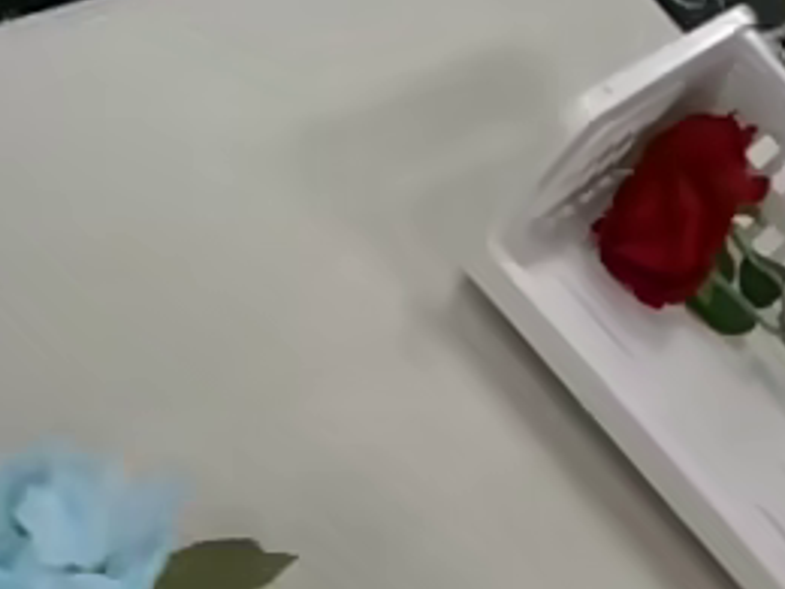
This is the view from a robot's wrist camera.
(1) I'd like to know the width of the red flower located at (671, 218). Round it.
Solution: 7 cm.
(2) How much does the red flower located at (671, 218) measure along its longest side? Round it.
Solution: 12 cm.
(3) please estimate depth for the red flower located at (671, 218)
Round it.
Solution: 71 cm.
